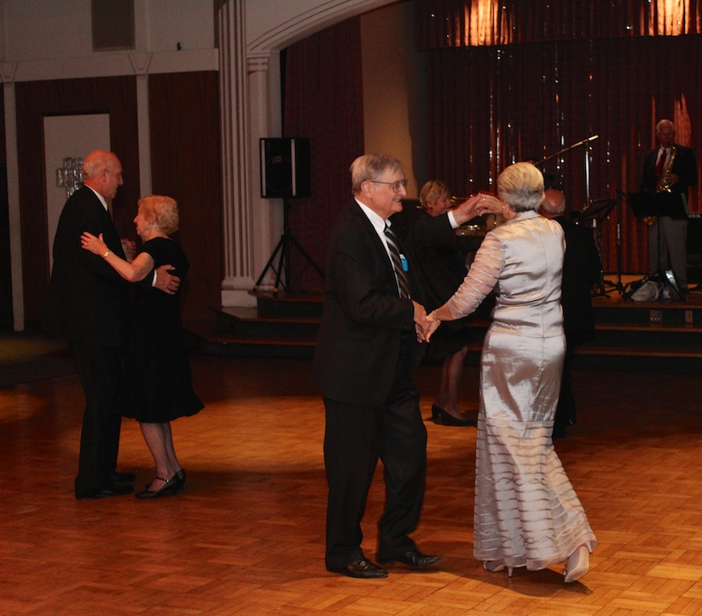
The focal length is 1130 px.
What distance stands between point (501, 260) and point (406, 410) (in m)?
0.66

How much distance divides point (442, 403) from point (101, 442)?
8.10 ft

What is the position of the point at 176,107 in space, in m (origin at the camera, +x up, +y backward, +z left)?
(2.16, -12.21, 1.88)

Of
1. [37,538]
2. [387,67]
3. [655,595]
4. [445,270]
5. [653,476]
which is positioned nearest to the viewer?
[655,595]

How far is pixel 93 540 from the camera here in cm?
471

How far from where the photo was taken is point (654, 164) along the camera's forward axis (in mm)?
10469

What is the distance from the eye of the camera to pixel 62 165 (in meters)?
12.7

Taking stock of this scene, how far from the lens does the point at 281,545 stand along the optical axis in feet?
15.0

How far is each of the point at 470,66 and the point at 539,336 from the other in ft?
35.2

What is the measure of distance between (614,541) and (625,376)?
4.73 metres

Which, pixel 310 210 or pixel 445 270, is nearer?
pixel 445 270

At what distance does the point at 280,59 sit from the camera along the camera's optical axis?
39.9 feet

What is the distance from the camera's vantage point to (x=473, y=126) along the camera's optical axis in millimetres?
14195

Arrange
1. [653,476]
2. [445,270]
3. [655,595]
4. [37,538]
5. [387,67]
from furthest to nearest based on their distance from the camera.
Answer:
[387,67] → [445,270] → [653,476] → [37,538] → [655,595]

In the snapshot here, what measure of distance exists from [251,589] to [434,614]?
2.30 feet

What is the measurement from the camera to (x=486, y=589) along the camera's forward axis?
12.9 ft

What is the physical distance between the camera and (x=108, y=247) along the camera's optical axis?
211 inches

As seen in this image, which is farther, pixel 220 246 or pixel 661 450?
pixel 220 246

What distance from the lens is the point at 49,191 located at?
12.8 metres

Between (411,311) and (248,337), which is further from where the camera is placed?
(248,337)

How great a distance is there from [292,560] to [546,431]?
1.13 m

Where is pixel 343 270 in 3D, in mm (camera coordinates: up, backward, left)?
(131, -3914, 26)

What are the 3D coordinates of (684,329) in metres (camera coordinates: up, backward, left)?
(-0.18, -9.41, -2.78)
